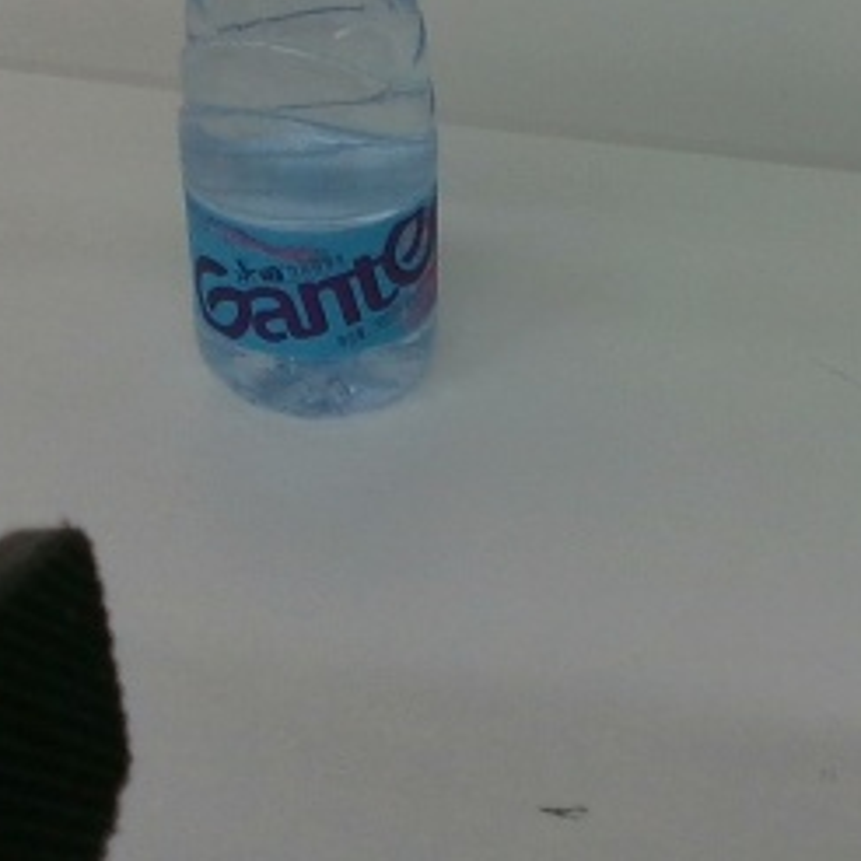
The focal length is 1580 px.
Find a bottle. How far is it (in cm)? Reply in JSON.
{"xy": [306, 120], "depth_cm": 38.6}
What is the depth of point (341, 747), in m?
0.336
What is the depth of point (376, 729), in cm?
34.0
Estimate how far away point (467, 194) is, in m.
0.564
